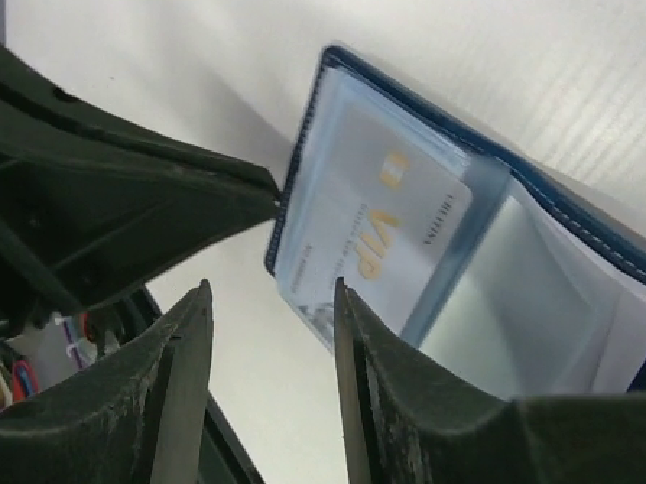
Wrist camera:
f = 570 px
### Which of the point at [166, 421] and the point at [220, 74] is at the greater distance from the camera?
the point at [220, 74]

### Please tell me whether the point at [119, 361] or the point at [314, 457] is farther from the camera.
the point at [314, 457]

### Need to know if the point at [409, 380] is further from the camera than the point at [309, 5].
no

### How far does the point at [7, 276] lie from the point of view of this shot?
about 19.0 cm

